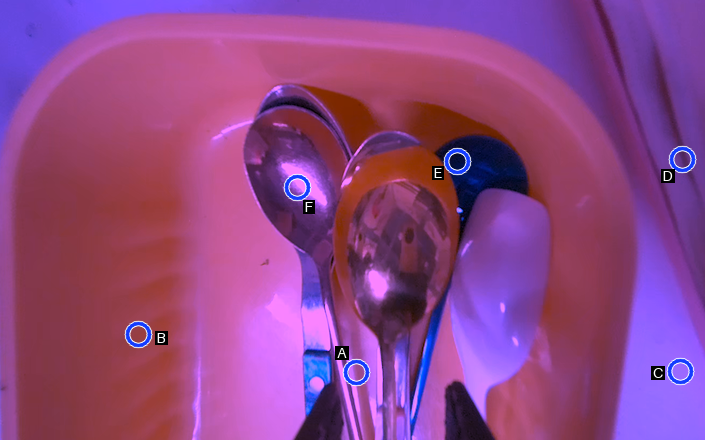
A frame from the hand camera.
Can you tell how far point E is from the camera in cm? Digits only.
11.6
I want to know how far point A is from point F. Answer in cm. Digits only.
7.3
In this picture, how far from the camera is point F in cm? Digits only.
11.6
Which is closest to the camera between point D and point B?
point D
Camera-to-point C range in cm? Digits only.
13.6
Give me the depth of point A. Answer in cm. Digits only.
14.5
